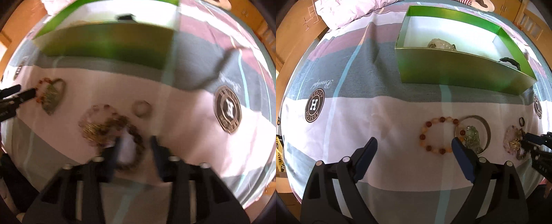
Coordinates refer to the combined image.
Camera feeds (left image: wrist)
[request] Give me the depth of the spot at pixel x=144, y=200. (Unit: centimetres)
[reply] 10.7 centimetres.
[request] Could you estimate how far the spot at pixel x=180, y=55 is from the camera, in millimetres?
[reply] 149 millimetres.
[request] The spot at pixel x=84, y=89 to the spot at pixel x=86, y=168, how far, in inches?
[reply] 4.5 inches.
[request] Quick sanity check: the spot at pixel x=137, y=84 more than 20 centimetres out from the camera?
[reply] No.
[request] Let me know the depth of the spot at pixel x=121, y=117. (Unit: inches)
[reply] 5.1 inches.
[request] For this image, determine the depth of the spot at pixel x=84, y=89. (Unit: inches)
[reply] 5.5 inches.
